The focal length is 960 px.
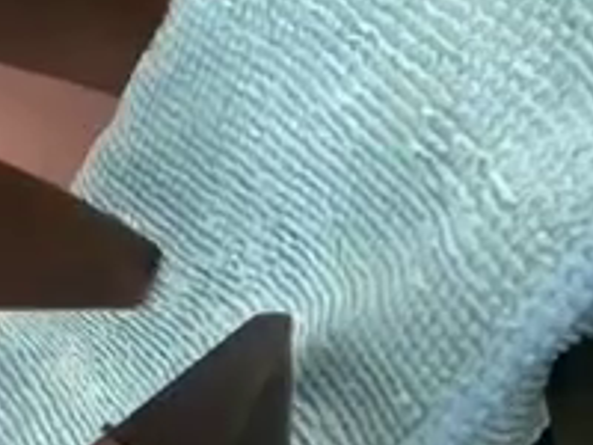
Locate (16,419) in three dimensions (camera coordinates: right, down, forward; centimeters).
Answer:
(-4.6, 3.2, 16.1)

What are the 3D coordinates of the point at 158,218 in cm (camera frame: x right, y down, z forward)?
(-2.0, -0.1, 13.8)

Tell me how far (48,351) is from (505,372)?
0.08 m

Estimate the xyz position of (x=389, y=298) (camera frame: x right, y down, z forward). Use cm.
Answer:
(1.1, 0.9, 11.0)

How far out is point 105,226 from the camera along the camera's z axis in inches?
5.04

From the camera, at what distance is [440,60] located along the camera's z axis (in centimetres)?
10.8

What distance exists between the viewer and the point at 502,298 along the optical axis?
0.327ft

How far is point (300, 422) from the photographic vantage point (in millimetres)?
118

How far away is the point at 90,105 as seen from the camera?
18.4 centimetres

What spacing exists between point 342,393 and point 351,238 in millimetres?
18

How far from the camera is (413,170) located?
109mm

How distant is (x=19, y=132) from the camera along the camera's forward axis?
203mm

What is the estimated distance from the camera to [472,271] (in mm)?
102

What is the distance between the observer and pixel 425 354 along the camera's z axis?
0.10 metres

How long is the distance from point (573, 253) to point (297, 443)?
0.142 feet
